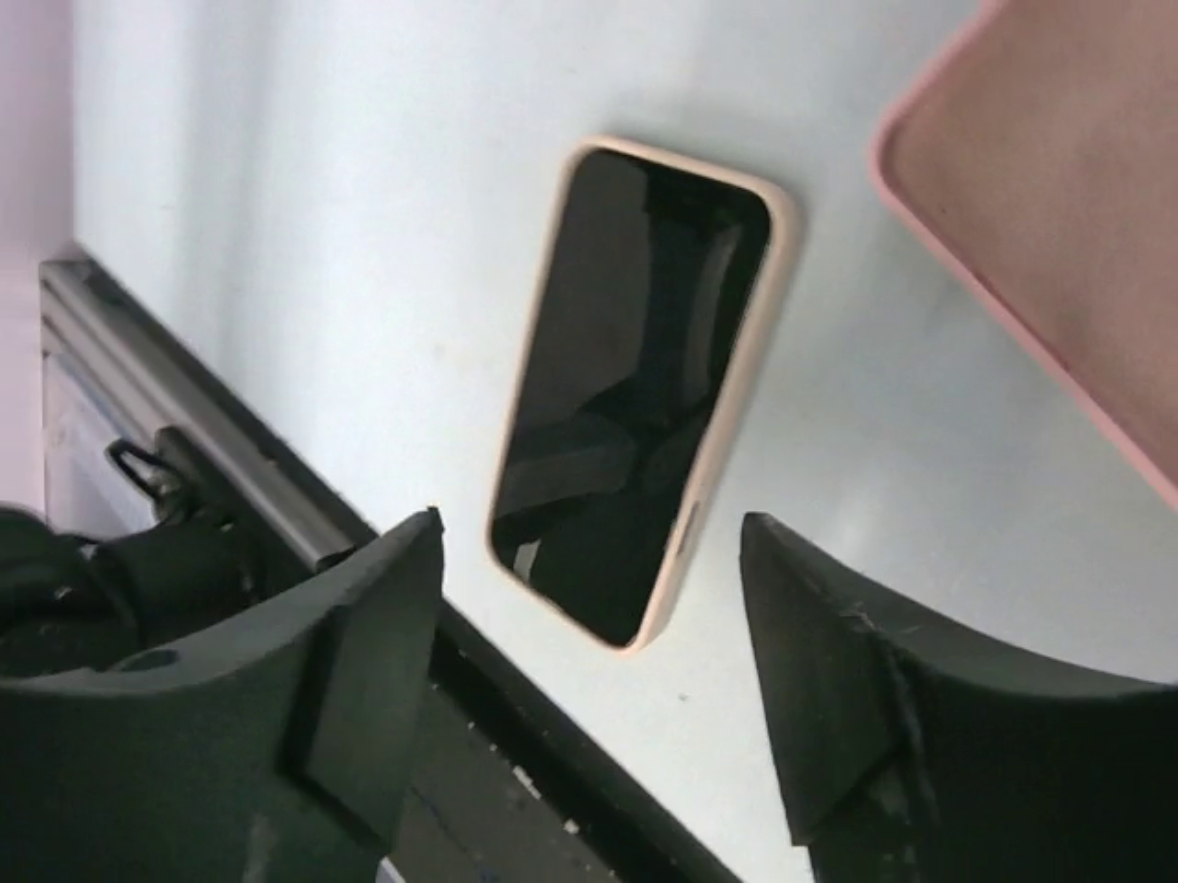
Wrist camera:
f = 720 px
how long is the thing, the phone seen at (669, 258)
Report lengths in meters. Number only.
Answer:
0.146
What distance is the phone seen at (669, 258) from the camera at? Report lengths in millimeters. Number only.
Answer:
195
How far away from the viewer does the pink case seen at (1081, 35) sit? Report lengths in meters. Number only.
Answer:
0.139
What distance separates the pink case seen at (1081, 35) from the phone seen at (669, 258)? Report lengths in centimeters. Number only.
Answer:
9.8
